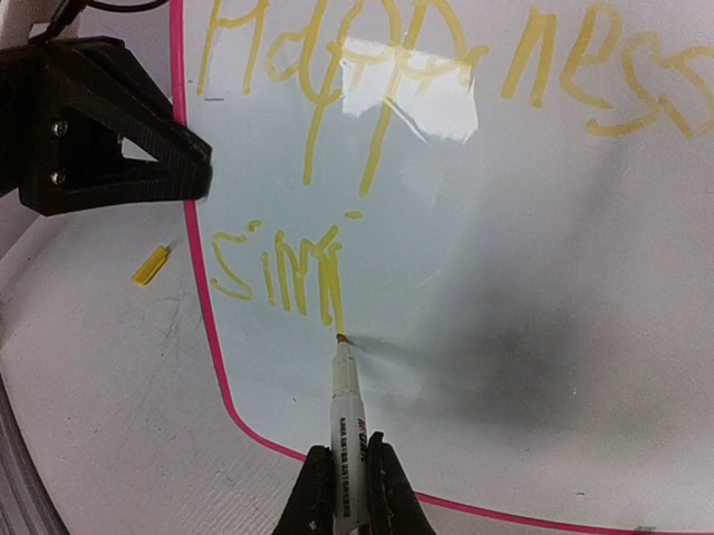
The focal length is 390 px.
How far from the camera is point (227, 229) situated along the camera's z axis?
0.143 metres

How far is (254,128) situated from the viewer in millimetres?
120

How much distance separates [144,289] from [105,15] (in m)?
0.427

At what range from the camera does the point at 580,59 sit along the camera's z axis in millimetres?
76

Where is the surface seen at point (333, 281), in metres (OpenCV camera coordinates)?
(-0.006, 0.005, 0.134)

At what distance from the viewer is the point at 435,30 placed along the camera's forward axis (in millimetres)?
88

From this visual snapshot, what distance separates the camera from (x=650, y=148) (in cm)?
7.8

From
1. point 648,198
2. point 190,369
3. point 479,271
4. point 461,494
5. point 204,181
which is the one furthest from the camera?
point 190,369

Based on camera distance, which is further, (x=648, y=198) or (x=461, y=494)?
(x=461, y=494)

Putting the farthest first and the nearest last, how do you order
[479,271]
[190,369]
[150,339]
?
[150,339]
[190,369]
[479,271]

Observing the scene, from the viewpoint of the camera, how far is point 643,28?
65 millimetres

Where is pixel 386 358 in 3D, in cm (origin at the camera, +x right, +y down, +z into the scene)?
(1.4, 3.4, 13.9)

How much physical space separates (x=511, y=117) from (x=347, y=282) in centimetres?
7.5

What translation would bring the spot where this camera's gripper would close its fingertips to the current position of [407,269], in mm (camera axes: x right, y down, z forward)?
(16, -51, 27)

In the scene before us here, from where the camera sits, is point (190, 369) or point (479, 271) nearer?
point (479, 271)

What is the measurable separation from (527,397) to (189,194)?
145 millimetres

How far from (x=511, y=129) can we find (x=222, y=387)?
176mm

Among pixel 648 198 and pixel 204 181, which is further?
pixel 204 181

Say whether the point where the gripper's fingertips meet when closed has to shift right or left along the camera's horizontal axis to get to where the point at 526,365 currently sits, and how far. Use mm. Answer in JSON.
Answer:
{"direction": "right", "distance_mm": 58}

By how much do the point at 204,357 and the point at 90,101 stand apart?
0.666 feet

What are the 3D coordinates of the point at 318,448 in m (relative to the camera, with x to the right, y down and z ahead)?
(-0.008, 0.045, 0.088)

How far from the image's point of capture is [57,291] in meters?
0.336

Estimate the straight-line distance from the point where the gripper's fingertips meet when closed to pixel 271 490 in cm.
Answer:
15.1

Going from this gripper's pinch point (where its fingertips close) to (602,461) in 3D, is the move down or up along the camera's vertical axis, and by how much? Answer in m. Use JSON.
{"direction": "down", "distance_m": 0.030}

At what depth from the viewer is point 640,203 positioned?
8.5 centimetres

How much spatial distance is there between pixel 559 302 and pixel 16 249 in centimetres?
62.0

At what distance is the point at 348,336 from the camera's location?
5.59 inches
